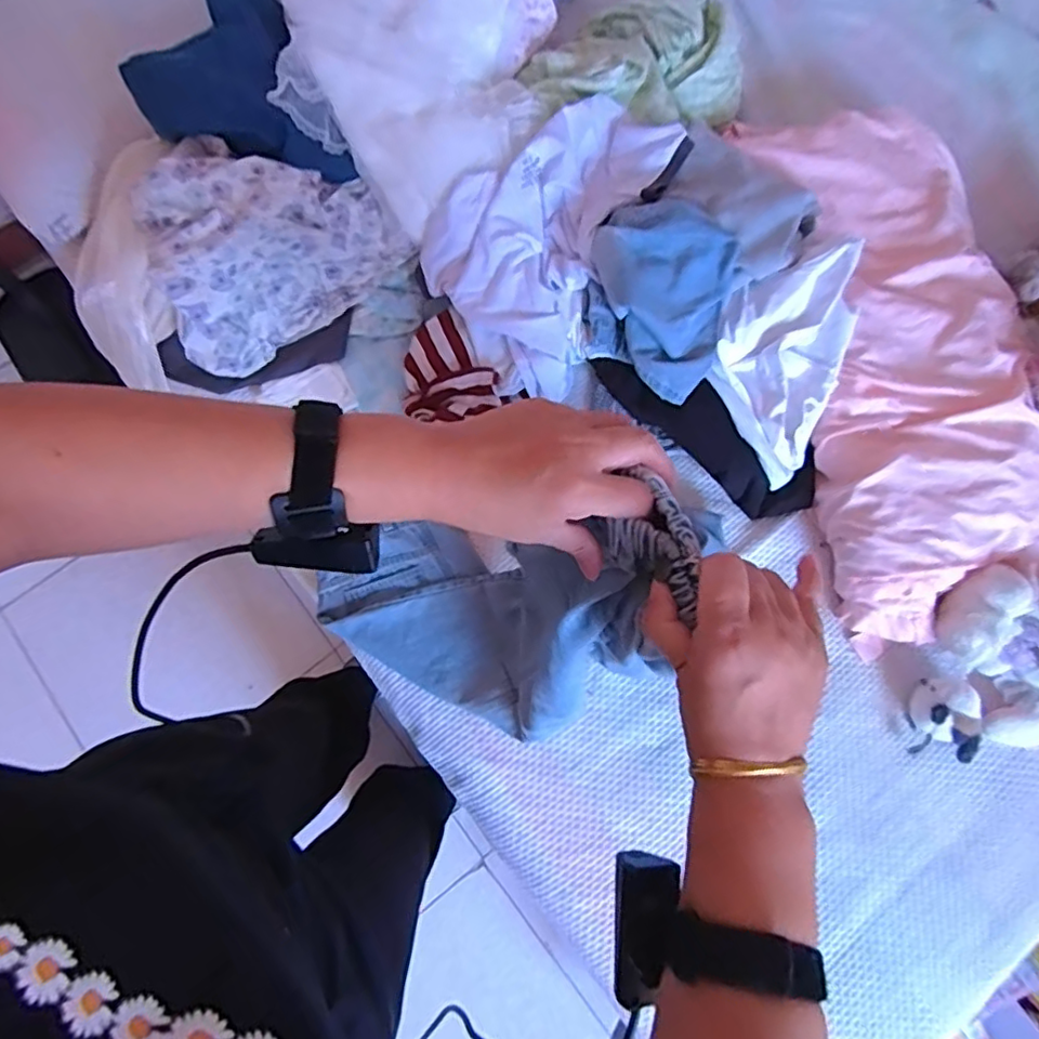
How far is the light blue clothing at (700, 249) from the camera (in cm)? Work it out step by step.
Opposite edges: (743, 153), (592, 356)
Real span: about 35.4 cm
Span in pixels = sqrt((743 - 592)^2 + (356 - 153)^2) = 253 px
Focal length: about 650 px
Distance from the camera = focal length * real span / span in pixels = 650 * 35.4 / 253 = 90.9 cm
